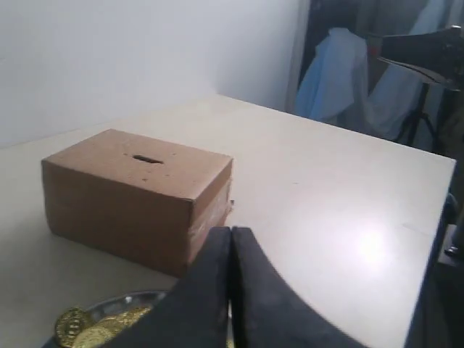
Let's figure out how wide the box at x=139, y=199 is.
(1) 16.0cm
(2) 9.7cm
(1) 16.0cm
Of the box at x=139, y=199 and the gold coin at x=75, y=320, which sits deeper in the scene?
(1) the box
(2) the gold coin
(1) the box
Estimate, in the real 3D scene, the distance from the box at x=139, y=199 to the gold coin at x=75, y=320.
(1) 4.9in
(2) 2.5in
(1) 4.9in
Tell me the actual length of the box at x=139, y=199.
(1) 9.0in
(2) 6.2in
(1) 9.0in
